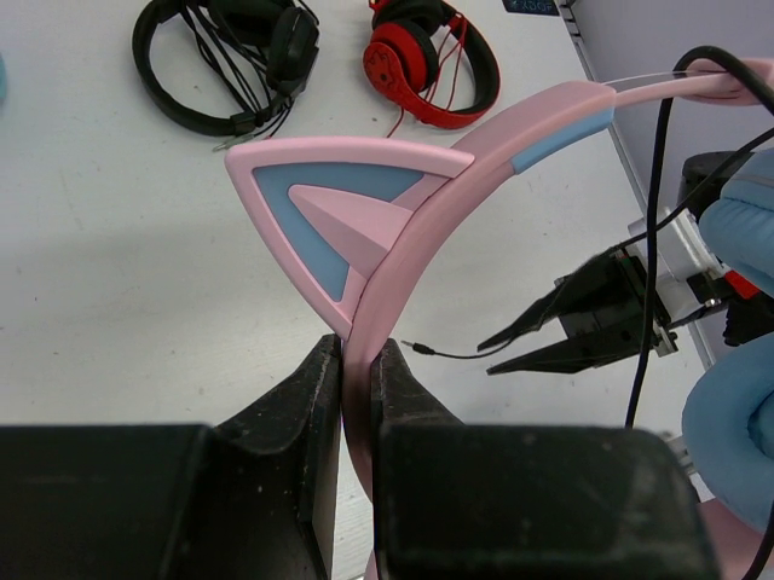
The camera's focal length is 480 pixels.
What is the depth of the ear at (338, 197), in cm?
10.4
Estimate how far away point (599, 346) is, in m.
0.328
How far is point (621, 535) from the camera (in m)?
0.029
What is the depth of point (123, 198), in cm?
46.4
